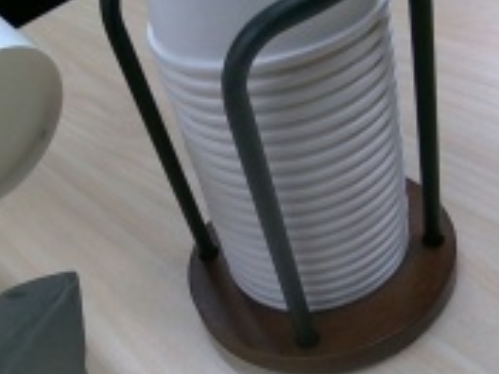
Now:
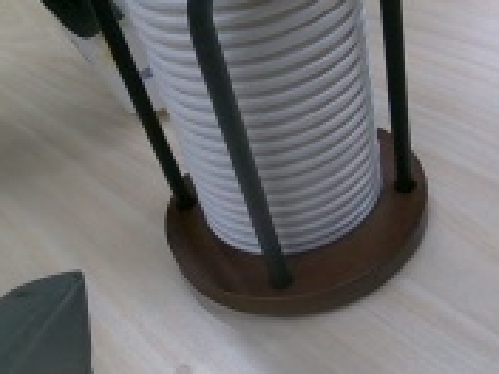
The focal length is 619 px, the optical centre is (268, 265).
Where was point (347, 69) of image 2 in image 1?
[379, 130]
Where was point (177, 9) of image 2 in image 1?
[209, 75]
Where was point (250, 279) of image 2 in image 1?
[276, 336]
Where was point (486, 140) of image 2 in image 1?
out of view
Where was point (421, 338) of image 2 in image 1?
out of view
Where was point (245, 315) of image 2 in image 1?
[269, 372]
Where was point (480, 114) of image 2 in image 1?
out of view
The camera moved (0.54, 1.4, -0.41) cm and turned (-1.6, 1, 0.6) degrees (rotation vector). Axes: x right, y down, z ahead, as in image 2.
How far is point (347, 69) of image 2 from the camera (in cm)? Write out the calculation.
Match in image 1: (379, 130)
Lens distortion: small
With the camera's turn undone = (379, 130) rotated by (1.6, -1, -0.6) degrees = (367, 111)
Disparity in y = 111 − 69 = 42 px
Pixels from centre = 111 − 265 = -154 px
Depth = (focal length × move down − pixels from centre × move ahead) / disparity = (619 × 1.4 − (-154) × (-0.41)) / 42 = (866.6 − 63.14) / 42 = 803.46 / 42 = 19.1 cm
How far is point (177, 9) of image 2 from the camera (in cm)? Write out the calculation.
Match in image 1: (209, 75)
Lens distortion: small
With the camera's turn undone = (209, 75) rotated by (1.6, -1, -0.6) degrees = (195, 56)
Disparity in y = 56 − 9 = 47 px
Pixels from centre = 56 − 265 = -209 px
Depth = (focal length × move down − pixels from centre × move ahead) / disparity = (619 × 1.4 − (-209) × (-0.41)) / 47 = (866.6 − 85.69) / 47 = 780.91 / 47 = 16.6 cm
